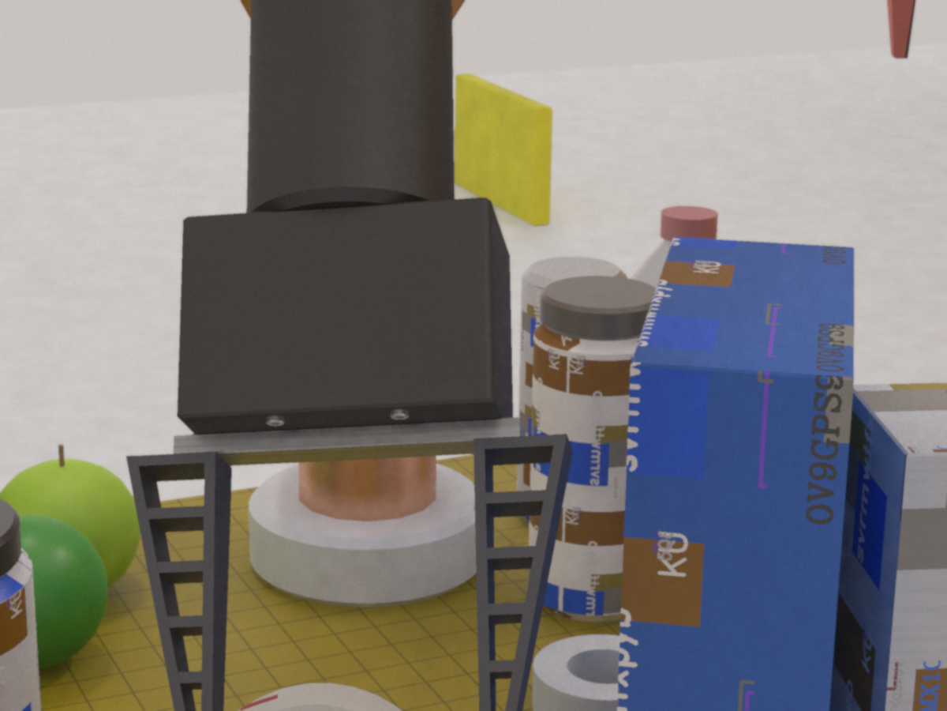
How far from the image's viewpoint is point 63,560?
866 mm

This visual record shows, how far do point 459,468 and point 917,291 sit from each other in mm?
2830

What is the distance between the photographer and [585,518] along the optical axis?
922 millimetres

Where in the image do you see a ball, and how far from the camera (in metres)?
(63,587), 0.862 metres

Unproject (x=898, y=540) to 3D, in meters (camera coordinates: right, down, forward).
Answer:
(0.142, 0.062, 0.684)

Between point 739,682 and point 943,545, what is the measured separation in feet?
0.314

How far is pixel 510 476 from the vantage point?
1115 mm

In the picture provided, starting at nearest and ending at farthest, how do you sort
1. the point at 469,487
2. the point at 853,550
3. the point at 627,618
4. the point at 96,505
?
the point at 627,618 → the point at 853,550 → the point at 96,505 → the point at 469,487

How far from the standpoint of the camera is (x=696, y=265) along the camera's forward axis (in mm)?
716

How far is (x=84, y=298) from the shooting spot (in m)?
3.715

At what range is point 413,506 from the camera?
97.2 cm

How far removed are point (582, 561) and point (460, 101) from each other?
363.8 cm

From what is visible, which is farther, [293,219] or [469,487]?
[469,487]

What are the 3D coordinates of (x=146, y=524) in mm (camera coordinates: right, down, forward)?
(-89, 46, 558)

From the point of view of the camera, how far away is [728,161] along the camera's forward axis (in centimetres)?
484.9

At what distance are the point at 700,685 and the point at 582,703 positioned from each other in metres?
0.199

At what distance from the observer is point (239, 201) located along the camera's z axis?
442.1 cm

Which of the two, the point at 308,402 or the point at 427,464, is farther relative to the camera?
the point at 427,464
